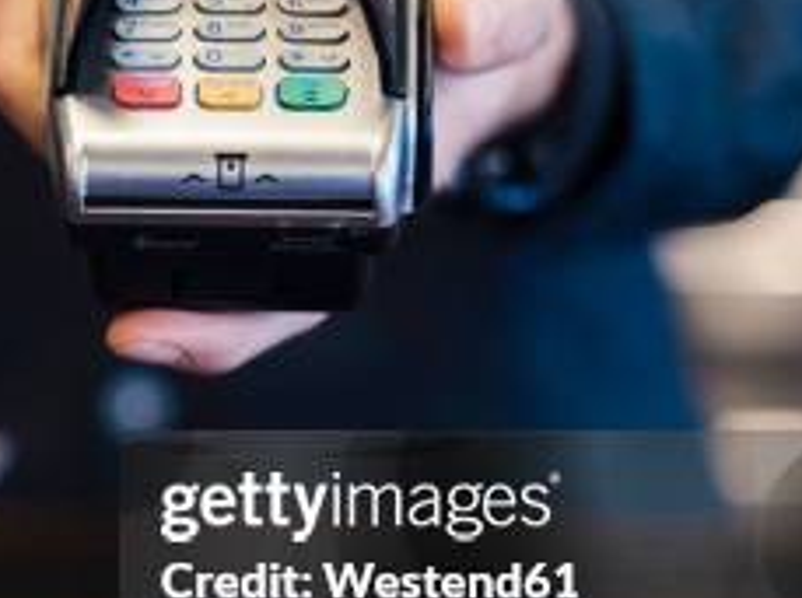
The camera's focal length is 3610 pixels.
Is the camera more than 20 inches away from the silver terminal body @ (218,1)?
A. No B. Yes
B
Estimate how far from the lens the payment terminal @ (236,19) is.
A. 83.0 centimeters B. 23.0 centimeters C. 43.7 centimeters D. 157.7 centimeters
A
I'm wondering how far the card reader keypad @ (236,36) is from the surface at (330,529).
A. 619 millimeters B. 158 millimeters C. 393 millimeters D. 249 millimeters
B
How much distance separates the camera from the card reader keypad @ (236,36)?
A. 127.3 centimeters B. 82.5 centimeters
B
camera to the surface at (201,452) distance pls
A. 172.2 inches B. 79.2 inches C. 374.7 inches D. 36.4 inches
D
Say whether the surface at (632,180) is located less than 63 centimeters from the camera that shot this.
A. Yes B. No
B
